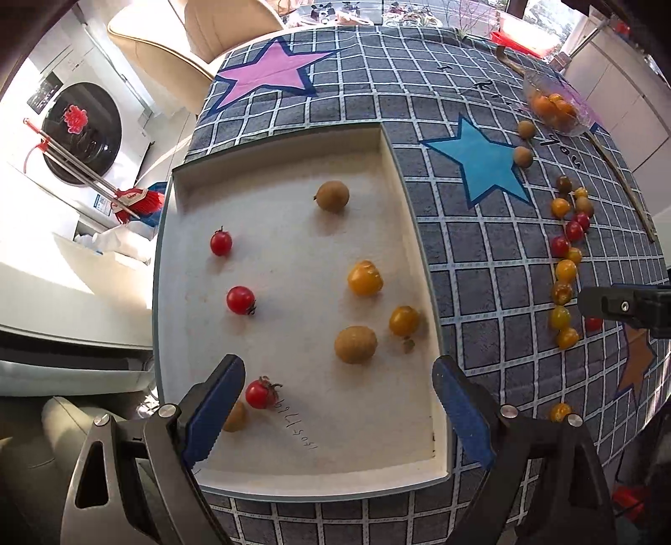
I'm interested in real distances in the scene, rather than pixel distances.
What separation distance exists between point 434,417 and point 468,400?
0.12 meters

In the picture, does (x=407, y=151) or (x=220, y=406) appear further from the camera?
(x=407, y=151)

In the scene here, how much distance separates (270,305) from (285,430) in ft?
0.33

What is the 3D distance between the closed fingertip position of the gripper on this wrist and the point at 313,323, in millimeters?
66

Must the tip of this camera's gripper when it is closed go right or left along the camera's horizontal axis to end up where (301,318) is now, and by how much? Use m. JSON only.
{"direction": "left", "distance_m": 0.027}

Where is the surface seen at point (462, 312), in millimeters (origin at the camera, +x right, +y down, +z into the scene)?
(100, 21, 190)

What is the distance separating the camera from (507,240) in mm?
201

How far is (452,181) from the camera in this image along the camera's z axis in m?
0.22

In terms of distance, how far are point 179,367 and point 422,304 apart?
0.21m

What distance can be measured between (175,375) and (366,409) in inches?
6.29

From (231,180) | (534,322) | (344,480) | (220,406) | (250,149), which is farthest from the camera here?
(231,180)

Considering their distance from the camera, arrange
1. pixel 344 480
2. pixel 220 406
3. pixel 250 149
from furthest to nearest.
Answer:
pixel 250 149 > pixel 344 480 > pixel 220 406

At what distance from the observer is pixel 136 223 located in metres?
0.83

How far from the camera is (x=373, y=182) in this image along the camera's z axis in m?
0.22

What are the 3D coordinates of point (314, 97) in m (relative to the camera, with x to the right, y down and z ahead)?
(-0.029, -0.229, 0.254)

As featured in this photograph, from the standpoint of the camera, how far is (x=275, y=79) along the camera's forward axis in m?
0.28

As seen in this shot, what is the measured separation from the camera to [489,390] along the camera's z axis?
0.568ft

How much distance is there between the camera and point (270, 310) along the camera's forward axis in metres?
0.20

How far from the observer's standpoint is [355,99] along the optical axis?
0.24m

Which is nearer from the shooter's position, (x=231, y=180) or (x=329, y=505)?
(x=329, y=505)

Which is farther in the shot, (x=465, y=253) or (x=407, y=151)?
(x=407, y=151)

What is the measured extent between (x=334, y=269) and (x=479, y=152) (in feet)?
0.68

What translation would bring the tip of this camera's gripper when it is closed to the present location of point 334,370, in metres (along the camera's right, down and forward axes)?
(-0.002, 0.027, 0.054)

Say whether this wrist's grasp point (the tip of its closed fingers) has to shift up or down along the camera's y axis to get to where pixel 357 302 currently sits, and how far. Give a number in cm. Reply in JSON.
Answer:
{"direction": "up", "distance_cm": 2.3}

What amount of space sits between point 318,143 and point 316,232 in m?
0.09

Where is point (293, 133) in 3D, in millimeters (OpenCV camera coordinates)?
(-40, -137, 202)

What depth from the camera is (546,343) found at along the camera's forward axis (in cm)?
17.6
